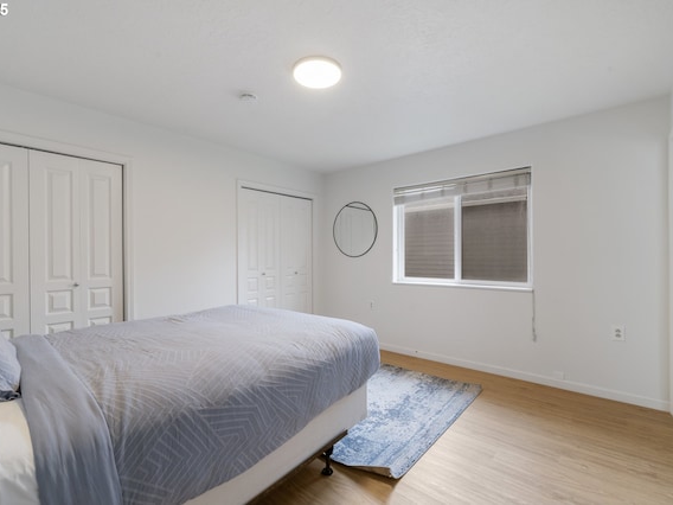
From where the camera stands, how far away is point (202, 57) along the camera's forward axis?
1958mm

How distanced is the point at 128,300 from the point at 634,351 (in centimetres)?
426

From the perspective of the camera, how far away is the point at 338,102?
2542mm

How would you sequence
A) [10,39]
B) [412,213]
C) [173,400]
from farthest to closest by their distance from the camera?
[412,213] > [10,39] > [173,400]

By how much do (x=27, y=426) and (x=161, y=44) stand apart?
76.2 inches

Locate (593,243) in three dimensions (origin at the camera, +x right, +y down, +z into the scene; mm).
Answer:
(2187, -75, 2769)

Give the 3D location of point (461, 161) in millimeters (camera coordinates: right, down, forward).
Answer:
(1355, -985, 3509)

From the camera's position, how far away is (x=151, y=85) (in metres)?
2.29

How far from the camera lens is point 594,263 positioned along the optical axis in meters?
2.76

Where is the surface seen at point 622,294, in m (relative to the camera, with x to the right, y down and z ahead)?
(2.33, 0.34, 2.65)

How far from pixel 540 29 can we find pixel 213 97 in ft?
7.12

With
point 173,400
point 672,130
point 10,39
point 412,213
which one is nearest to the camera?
point 173,400

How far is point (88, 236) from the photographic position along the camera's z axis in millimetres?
2680

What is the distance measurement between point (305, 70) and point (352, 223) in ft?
8.52

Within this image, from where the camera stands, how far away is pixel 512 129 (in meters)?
3.14

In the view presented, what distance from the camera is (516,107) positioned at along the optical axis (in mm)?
2641

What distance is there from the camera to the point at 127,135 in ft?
9.37

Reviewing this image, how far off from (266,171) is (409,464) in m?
3.34

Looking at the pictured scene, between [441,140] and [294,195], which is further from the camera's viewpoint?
[294,195]

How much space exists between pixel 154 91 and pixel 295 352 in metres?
2.19

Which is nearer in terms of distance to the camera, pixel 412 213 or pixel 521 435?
pixel 521 435

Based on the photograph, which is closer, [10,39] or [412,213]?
[10,39]

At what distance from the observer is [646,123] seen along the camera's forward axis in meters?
2.55
